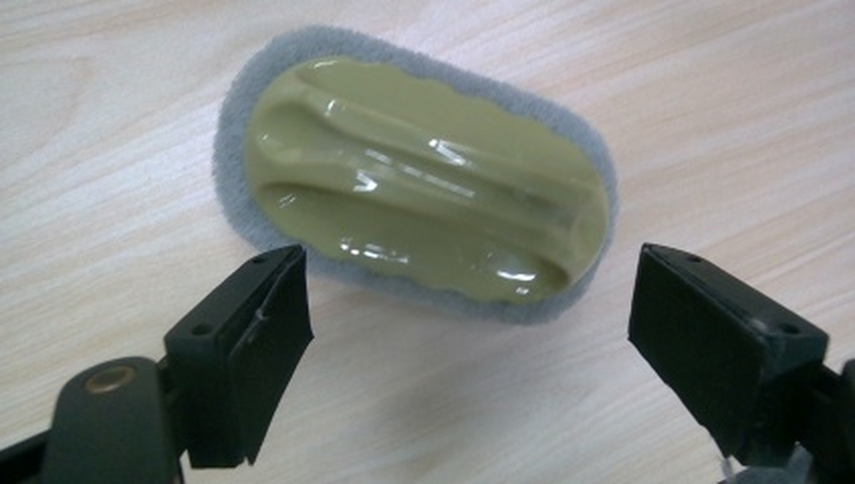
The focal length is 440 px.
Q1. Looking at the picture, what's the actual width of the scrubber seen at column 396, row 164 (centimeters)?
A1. 8.8cm

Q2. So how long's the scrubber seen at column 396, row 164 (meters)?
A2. 0.142m

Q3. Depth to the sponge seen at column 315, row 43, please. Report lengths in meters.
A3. 0.154m

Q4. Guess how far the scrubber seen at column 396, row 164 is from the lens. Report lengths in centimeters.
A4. 13.1cm

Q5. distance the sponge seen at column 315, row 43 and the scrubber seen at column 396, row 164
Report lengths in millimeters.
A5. 60mm

